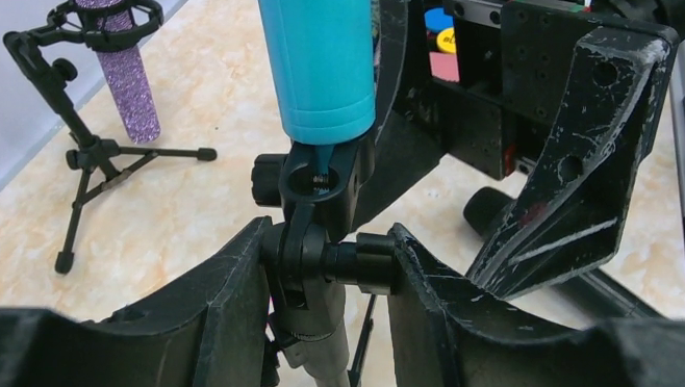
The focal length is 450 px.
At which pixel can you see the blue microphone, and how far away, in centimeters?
(310, 30), 11.8 centimeters

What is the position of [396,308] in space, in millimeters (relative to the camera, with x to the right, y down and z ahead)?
(9, 20, 81)

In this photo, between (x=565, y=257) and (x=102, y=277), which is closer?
(x=565, y=257)

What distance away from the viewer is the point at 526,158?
0.226m

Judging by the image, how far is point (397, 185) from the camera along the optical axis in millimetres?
247

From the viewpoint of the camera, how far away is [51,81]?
379mm

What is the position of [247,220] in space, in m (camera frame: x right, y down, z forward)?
(-0.099, 0.027, 0.464)

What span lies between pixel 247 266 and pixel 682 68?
0.652m

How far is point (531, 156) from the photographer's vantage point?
0.223 m

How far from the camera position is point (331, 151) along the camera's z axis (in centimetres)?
14.2

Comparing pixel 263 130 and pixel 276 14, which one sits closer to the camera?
pixel 276 14

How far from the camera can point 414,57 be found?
0.695ft

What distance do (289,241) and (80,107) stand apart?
600mm

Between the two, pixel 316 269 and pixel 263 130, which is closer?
pixel 316 269

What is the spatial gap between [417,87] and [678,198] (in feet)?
1.216

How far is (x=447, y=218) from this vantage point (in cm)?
45.0

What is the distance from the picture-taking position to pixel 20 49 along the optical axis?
1.136 ft

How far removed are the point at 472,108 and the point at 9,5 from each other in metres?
0.561
